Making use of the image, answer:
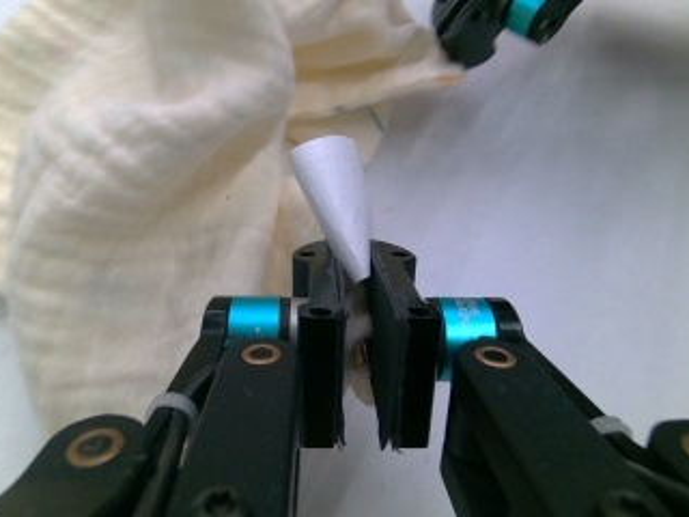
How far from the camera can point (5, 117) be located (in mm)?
146

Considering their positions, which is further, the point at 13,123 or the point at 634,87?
the point at 634,87

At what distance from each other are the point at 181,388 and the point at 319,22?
0.467 ft

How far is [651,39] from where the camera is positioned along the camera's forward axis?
258 millimetres

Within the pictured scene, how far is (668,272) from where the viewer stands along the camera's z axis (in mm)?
173

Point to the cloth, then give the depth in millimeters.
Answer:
(138, 162), 98 millimeters

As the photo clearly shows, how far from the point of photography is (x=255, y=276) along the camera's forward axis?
0.131 metres

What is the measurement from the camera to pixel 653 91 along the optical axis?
232 mm

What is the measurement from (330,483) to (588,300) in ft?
0.342

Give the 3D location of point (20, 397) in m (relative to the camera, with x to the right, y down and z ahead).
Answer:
(-0.088, 0.038, 0.119)

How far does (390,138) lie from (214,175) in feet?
0.307

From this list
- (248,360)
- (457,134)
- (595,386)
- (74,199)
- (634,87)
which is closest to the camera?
(248,360)

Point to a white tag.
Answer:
(330, 190)

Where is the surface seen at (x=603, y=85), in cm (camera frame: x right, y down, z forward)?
(12.2, -8.2, 23.1)

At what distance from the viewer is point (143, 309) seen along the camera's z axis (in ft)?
0.369

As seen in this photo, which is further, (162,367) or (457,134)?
(457,134)

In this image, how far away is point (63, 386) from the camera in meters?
0.101

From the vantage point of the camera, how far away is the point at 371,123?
0.197 m

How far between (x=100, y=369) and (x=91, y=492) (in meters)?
0.065
